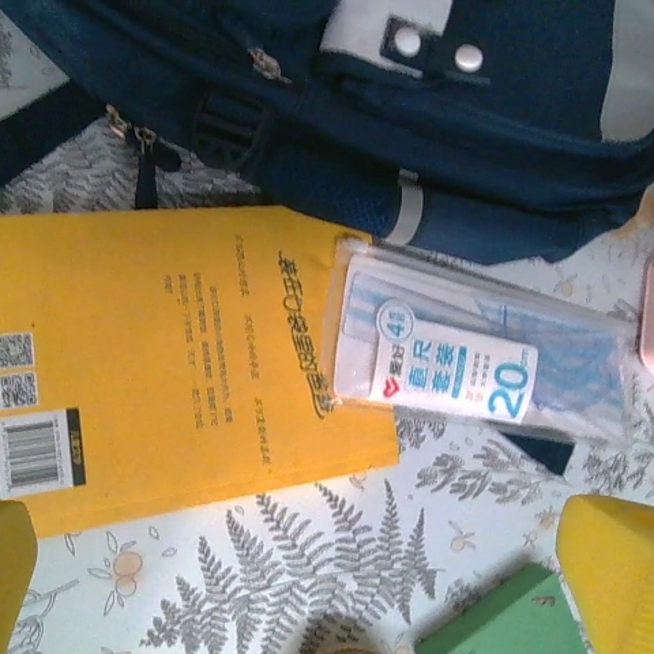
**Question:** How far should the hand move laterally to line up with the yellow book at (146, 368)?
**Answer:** My estimate is 0.07 m to the left.

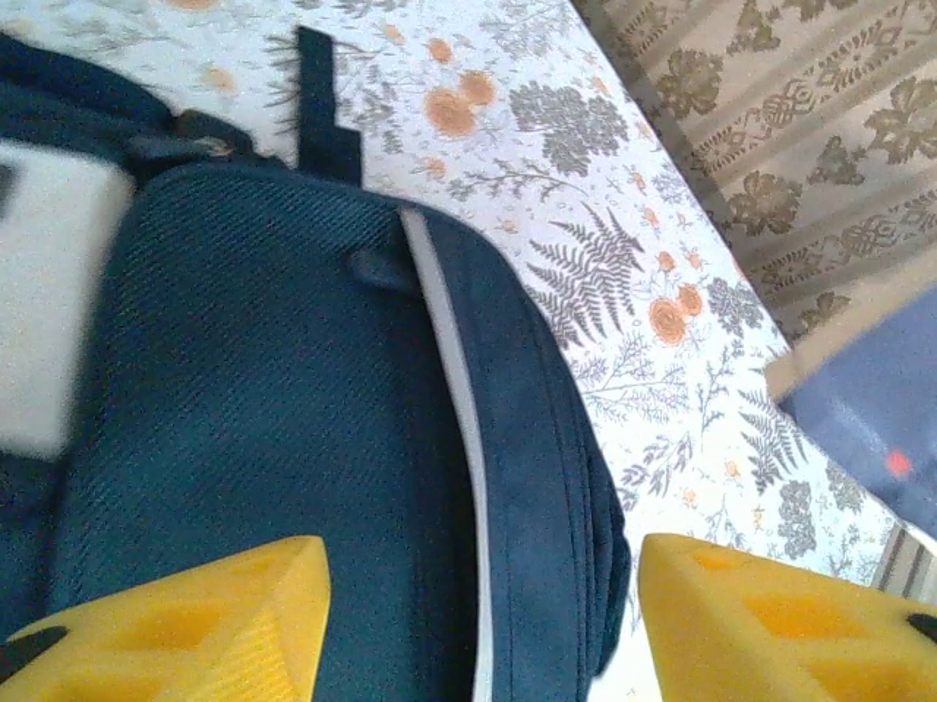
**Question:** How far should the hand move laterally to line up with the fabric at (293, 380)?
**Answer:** My estimate is 0.06 m to the left.

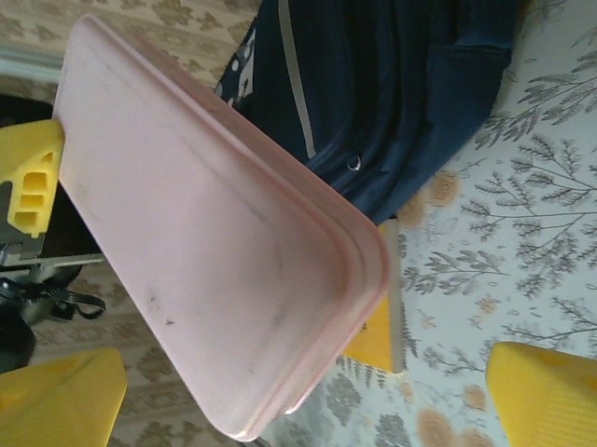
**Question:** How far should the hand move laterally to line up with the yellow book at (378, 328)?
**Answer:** My estimate is 0.07 m to the right.

